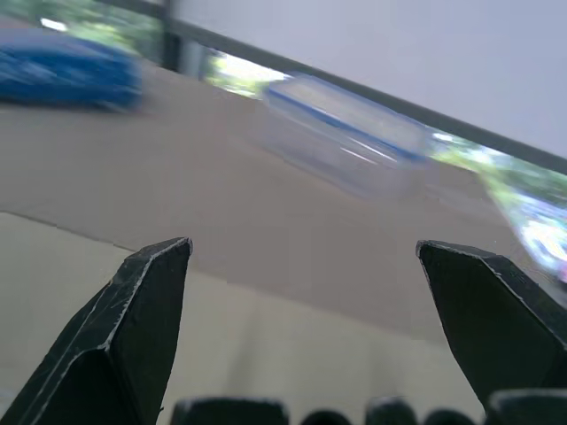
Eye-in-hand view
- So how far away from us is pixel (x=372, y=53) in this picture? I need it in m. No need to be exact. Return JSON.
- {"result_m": 0.60}
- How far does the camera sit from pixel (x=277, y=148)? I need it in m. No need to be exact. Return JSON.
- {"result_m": 0.39}
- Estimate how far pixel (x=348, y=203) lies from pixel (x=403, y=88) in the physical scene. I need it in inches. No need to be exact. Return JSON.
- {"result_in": 15}
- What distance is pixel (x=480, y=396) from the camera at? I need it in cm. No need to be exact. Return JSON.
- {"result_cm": 8}
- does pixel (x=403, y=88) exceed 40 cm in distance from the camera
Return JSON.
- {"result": true}
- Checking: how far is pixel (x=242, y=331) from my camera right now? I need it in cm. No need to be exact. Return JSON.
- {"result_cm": 20}
